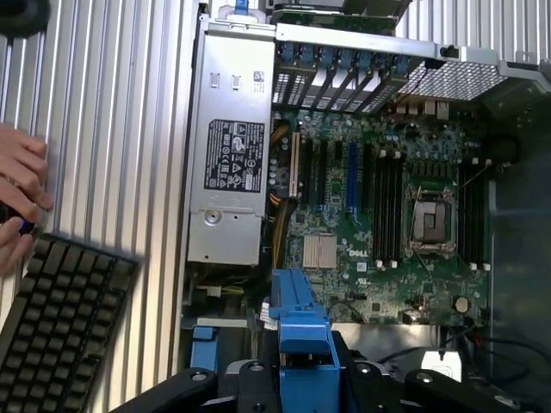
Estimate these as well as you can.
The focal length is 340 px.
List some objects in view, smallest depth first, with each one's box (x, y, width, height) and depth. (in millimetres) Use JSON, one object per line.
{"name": "black keyboard", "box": [0, 235, 139, 178], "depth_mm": 402}
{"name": "black RAM slot", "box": [301, 139, 12, 65], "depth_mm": 458}
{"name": "black RAM slot", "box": [318, 141, 10, 64], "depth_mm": 459}
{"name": "black RAM slot", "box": [373, 158, 11, 102], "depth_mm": 465}
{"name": "green motherboard", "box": [270, 112, 221, 213], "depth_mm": 466}
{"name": "black RAM slot", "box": [361, 144, 12, 67], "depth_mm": 467}
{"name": "black RAM slot", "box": [391, 159, 13, 103], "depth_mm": 468}
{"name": "black RAM slot", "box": [381, 158, 11, 103], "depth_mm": 471}
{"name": "black RAM slot", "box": [386, 159, 11, 101], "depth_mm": 472}
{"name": "black RAM slot", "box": [457, 163, 10, 99], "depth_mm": 478}
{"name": "black RAM slot", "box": [472, 165, 14, 101], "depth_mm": 483}

